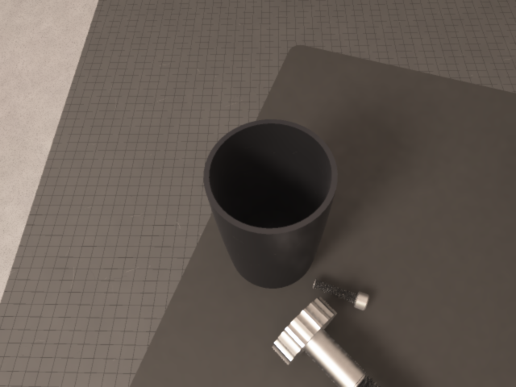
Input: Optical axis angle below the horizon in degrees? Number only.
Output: 61
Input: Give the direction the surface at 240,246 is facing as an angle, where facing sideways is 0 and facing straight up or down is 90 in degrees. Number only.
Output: 1
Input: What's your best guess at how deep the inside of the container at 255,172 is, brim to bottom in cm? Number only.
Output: 11
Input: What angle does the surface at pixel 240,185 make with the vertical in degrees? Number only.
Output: 2
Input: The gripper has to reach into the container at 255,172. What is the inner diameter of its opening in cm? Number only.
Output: 7
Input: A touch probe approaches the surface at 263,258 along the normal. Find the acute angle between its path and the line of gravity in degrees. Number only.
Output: 89
